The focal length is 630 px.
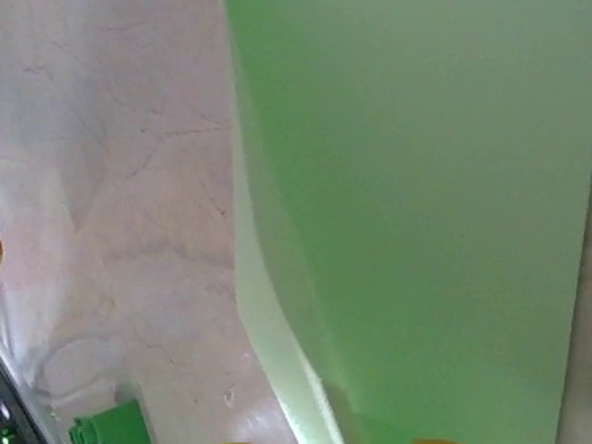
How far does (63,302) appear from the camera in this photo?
0.320 meters

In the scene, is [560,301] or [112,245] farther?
[112,245]

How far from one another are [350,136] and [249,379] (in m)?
0.086

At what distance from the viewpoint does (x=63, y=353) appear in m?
0.341

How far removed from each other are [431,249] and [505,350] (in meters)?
0.022

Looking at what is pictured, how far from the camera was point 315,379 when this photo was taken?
0.490 ft

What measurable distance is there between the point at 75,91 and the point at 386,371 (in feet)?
0.569

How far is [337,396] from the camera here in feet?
0.487

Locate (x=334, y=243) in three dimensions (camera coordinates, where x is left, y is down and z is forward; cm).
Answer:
(-0.9, 0.5, 13.8)

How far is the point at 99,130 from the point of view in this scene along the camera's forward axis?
23.3 cm

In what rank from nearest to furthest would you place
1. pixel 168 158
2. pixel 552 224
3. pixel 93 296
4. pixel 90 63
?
1. pixel 552 224
2. pixel 168 158
3. pixel 90 63
4. pixel 93 296

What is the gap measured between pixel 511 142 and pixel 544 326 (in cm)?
3.0

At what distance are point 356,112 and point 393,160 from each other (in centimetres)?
1.3

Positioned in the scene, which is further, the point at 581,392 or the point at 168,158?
the point at 168,158

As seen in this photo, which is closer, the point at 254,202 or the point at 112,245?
the point at 254,202

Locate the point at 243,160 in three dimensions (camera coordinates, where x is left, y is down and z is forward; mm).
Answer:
(13, -15, 160)

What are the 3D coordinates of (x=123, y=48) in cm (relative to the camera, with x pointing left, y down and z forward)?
(5.5, -5.5, 20.3)

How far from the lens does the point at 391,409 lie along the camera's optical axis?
134mm

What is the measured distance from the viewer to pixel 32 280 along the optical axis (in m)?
0.358

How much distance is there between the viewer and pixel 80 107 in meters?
0.243

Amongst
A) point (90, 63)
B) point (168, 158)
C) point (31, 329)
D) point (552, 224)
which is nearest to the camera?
point (552, 224)

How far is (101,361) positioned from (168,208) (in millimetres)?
122

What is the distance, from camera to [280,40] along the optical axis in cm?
13.9
